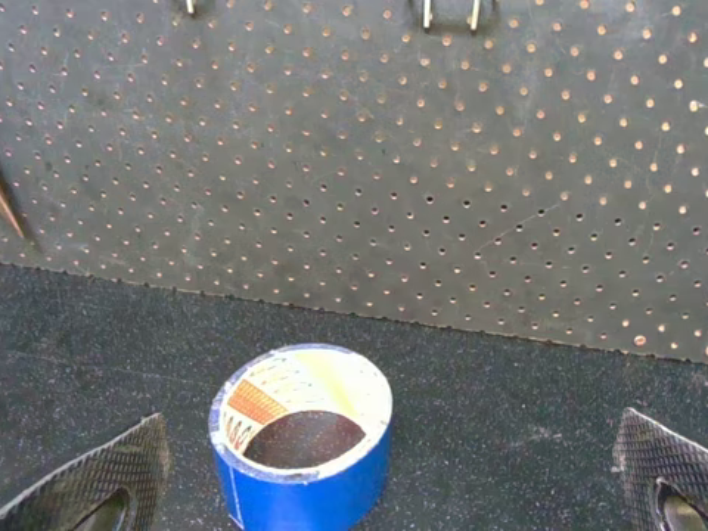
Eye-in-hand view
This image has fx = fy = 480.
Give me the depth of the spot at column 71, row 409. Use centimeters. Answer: It's 30.4 centimeters away.
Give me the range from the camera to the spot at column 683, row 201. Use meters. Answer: Approximately 0.295 meters.
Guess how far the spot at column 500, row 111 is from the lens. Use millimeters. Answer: The camera is 300 millimeters from the spot at column 500, row 111.
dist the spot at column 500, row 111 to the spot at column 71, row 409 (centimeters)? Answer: Straight line: 32.2 centimeters.
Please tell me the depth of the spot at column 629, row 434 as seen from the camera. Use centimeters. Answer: The spot at column 629, row 434 sits about 9.0 centimeters away.
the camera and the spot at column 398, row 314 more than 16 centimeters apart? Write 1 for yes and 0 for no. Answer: 1
